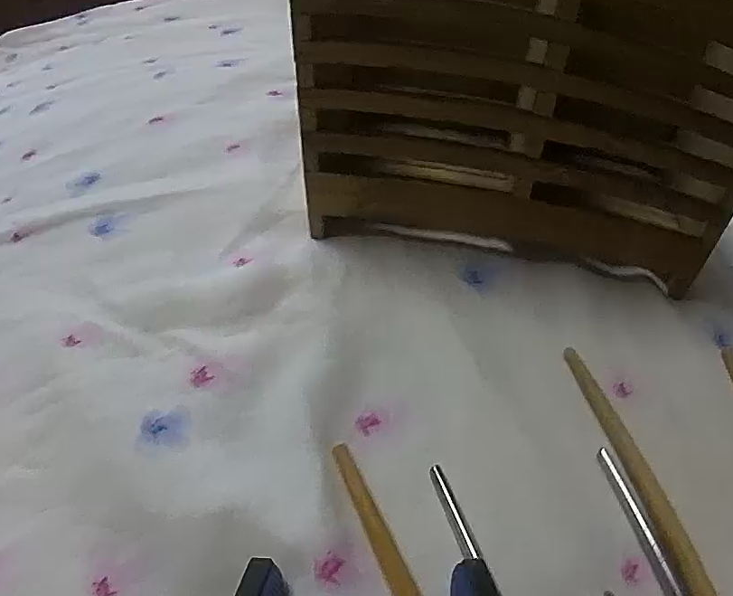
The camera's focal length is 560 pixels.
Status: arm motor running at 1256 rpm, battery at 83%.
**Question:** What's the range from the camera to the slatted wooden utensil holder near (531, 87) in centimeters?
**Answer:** ~14.4 centimeters

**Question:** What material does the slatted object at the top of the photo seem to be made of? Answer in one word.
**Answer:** Wood

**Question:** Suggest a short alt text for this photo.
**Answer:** Slatted rack and thin sticks on floral cloth

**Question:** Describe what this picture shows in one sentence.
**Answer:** A brown slatted rack stands on a white cloth with pink and blue flowers, with several thin tan sticks and shiny metal rods in front of it and dark gripper tips at the bottom edge.

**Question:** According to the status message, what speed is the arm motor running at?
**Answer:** 1256 rpm

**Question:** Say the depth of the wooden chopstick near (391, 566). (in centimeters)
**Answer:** ~11.6 centimeters

